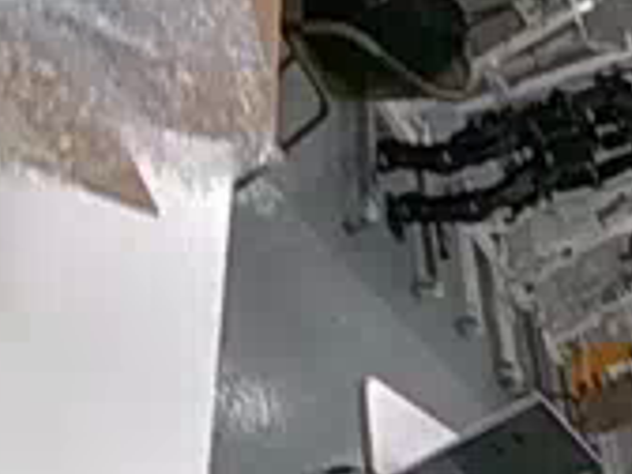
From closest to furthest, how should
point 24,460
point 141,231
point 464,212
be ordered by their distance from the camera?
point 24,460, point 141,231, point 464,212

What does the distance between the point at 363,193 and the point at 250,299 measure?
3.473ft

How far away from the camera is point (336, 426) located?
263.9cm

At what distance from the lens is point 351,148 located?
3.52 meters

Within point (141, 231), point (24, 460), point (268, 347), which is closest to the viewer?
point (24, 460)

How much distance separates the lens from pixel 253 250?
2.56 meters

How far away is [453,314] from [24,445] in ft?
12.13

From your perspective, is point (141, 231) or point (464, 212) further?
point (464, 212)

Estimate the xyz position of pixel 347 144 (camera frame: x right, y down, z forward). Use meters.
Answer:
(0.146, -0.386, 3.516)

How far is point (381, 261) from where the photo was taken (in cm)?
344.3

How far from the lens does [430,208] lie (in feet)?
11.61

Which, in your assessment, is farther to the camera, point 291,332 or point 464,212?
point 464,212

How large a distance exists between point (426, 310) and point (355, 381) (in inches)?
37.56

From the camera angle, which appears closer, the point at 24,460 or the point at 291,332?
the point at 24,460

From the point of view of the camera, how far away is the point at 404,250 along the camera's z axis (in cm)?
370.5

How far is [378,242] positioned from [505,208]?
0.65m

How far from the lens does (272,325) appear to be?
2511 millimetres

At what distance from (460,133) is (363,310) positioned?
823 millimetres

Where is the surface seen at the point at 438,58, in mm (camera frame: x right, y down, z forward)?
(340, -495, 2272)

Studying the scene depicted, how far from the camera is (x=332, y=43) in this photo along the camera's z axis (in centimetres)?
212.5

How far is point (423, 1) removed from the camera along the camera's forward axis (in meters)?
2.23

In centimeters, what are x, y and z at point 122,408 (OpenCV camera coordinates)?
(-11.6, 10.7, 54.2)

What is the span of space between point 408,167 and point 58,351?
296.2 centimetres
